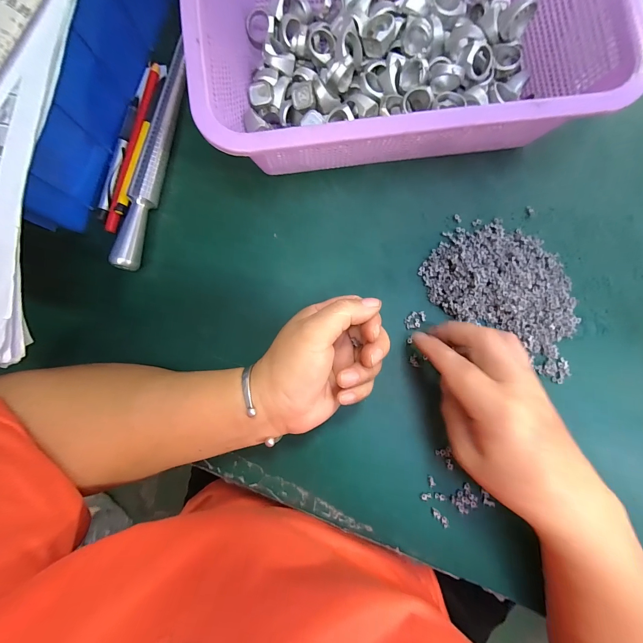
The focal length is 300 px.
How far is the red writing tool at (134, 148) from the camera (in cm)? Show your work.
Edge pixels: (154, 63), (108, 233)
Actual size across the line of sight ≈ 16.0 cm
Size in the image = √((154 - 108)² + (233 - 63)²) = 176 px
Depth = focal length · actual size / size in the image = 300 · 16.0 / 176 = 27.3 cm
